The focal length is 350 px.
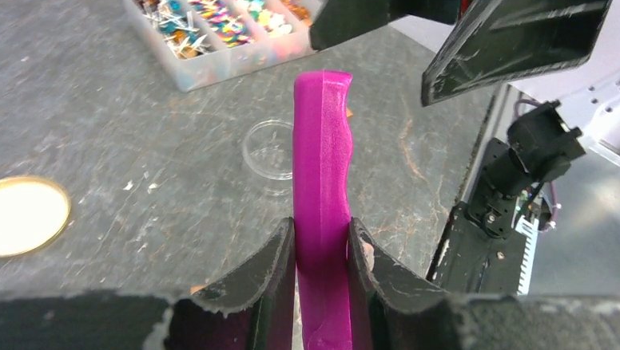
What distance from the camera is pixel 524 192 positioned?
1.781 feet

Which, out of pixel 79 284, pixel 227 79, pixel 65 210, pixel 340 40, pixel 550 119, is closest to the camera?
pixel 340 40

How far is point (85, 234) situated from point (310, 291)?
0.315 meters

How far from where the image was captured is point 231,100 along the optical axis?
1.662 feet

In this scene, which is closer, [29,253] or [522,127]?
[29,253]

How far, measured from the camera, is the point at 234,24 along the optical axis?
0.546 m

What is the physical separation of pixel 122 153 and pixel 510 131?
50.6 cm

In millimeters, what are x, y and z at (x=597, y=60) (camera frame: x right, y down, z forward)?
(541, -215, 622)

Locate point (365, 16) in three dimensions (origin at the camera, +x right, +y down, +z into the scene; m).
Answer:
(0.034, -0.095, 0.207)

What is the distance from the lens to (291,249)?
104mm

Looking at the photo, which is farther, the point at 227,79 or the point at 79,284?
the point at 227,79

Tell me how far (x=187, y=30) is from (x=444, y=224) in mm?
464

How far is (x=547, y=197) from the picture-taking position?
21.62 inches

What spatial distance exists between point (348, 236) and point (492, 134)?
59.5 cm

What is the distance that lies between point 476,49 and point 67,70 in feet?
1.681

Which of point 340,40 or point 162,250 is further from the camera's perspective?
point 162,250

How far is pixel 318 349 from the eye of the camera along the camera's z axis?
14.2 centimetres

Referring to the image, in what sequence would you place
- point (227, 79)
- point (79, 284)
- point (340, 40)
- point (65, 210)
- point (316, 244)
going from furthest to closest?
point (227, 79)
point (65, 210)
point (79, 284)
point (340, 40)
point (316, 244)

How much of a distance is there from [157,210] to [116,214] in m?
0.041

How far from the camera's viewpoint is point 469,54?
134 millimetres

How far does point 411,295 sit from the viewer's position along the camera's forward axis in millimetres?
69

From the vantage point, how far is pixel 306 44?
58.2cm

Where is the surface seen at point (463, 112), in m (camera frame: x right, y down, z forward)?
(0.288, -0.117, 0.634)
